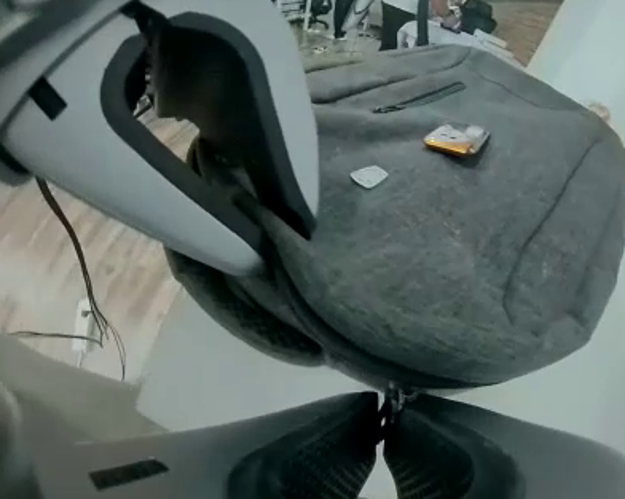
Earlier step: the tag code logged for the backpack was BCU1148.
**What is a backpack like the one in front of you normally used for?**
Carrying personal belongings

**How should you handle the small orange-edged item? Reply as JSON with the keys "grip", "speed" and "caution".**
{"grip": "light pinch on opposite edges", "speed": "slow", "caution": "avoid snagging the fabric underneath or knocking the white item nearby"}

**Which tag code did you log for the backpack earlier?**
BCU1148

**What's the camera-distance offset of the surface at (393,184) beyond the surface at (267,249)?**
0.057 meters.

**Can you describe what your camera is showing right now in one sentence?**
A dark grey fabric backpack lies on a pale surface with a small white item and a small orange-edged item on top of it, with gripper parts in the foreground and a wood-look floor behind.

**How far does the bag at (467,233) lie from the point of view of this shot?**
0.125 meters.

